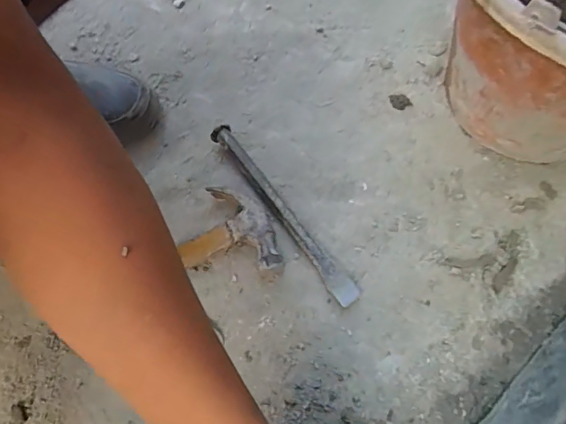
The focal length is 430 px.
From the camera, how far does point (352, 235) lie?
430mm

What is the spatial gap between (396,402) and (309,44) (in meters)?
0.427

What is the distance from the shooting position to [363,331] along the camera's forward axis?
1.310ft

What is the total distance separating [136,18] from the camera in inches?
23.62

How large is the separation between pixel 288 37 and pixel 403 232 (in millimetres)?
301

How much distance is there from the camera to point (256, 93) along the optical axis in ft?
1.690

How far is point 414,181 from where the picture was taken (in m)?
0.462

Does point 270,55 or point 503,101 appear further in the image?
point 270,55

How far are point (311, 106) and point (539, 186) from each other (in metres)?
0.268

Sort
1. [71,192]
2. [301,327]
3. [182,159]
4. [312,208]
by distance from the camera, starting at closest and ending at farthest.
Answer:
[71,192] < [301,327] < [312,208] < [182,159]

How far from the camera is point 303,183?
45.9 cm

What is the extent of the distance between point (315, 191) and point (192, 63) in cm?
25.1

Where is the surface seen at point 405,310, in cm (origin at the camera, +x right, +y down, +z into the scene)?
(11.7, 9.5, 40.8)

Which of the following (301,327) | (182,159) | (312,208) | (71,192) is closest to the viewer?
(71,192)

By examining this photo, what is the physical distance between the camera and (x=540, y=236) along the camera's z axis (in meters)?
0.447

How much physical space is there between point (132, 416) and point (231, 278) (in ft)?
0.495

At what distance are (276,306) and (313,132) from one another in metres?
0.200

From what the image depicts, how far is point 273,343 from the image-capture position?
39.1cm

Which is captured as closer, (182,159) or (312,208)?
(312,208)

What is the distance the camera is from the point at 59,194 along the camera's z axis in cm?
21.1

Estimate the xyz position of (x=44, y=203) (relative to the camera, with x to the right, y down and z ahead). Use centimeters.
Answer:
(-11.8, -0.4, 21.1)

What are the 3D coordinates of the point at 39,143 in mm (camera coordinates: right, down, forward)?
(-116, -33, 203)

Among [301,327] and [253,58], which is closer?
[301,327]
